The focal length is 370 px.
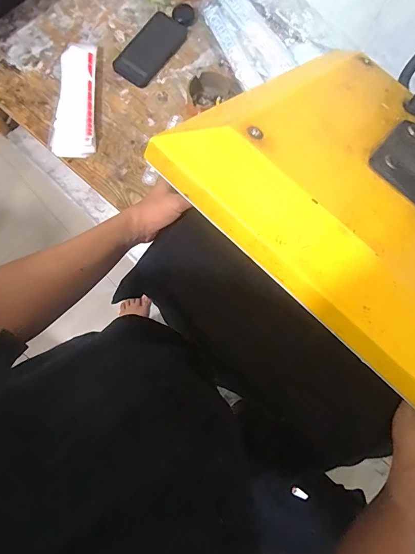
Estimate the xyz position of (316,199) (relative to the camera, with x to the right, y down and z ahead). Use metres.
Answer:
(0.079, -0.056, 0.265)

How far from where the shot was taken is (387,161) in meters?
0.322

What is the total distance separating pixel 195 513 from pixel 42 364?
0.338 m

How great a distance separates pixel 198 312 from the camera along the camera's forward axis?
26.62 inches

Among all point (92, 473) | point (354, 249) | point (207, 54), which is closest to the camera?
point (354, 249)

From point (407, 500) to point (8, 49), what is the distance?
3.282ft

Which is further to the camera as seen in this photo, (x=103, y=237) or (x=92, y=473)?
(x=92, y=473)

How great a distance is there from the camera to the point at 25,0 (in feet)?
2.487

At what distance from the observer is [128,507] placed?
58.8cm

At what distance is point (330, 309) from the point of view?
0.264m

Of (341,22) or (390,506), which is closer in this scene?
(390,506)

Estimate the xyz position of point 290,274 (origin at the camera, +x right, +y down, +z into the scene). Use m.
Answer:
(0.060, -0.002, 0.267)

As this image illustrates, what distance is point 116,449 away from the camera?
24.40 inches

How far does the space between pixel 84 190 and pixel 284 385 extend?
1090 millimetres

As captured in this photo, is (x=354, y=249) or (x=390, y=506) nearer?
(x=354, y=249)

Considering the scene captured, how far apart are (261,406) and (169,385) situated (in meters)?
0.167

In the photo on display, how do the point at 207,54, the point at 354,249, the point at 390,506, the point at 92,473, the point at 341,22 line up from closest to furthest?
the point at 354,249
the point at 390,506
the point at 92,473
the point at 341,22
the point at 207,54

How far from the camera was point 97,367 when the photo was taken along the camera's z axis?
24.91 inches

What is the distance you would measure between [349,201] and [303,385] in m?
0.449

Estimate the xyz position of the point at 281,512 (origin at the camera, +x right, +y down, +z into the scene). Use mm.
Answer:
(159, 503, 813)

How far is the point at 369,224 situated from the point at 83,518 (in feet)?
1.923

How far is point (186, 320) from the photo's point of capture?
67.5cm

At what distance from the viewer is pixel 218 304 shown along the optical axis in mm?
677
